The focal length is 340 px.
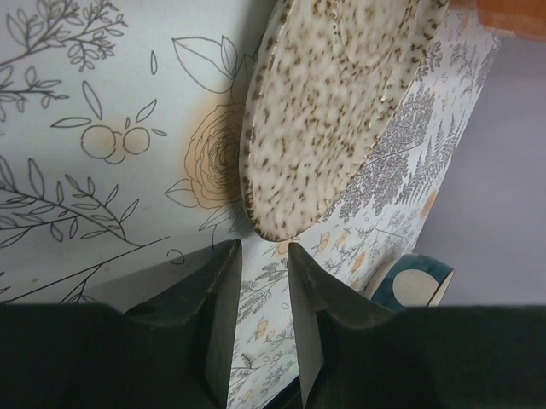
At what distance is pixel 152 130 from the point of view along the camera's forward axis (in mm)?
97

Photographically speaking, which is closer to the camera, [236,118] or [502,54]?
[236,118]

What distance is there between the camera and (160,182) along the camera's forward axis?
0.107 m

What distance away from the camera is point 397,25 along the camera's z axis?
16.3 centimetres

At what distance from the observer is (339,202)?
8.51 inches

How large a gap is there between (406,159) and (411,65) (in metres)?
0.113

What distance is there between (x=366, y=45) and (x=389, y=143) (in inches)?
3.95

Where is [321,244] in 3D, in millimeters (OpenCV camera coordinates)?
(37, 24, 223)

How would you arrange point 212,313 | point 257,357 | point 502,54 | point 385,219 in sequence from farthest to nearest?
1. point 502,54
2. point 385,219
3. point 257,357
4. point 212,313

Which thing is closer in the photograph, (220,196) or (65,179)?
(65,179)

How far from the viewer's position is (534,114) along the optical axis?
376 millimetres

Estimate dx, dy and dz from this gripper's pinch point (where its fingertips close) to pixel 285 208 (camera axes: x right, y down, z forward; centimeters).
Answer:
(1.0, -1.8, 0.9)

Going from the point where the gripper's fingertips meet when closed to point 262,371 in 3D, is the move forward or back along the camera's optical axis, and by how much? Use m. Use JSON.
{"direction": "forward", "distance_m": 0.094}

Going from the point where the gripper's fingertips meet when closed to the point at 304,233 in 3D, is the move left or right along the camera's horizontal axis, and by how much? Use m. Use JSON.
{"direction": "right", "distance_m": 0.024}

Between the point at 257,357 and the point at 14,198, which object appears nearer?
the point at 14,198

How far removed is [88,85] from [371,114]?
14.6cm

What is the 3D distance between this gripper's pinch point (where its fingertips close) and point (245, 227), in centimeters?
1.3

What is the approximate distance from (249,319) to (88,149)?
139 mm

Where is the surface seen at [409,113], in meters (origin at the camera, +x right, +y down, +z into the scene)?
(0.103, -0.068, 0.241)

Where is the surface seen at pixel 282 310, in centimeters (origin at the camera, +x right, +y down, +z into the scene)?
(1.1, 6.9, 22.3)

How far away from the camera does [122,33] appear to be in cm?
8.0

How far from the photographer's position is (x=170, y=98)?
3.82 inches

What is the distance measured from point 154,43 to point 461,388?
0.311ft

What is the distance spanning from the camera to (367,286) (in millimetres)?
359

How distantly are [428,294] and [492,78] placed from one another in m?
0.274

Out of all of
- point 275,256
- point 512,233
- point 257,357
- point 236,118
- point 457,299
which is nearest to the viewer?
point 236,118

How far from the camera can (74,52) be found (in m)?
0.075
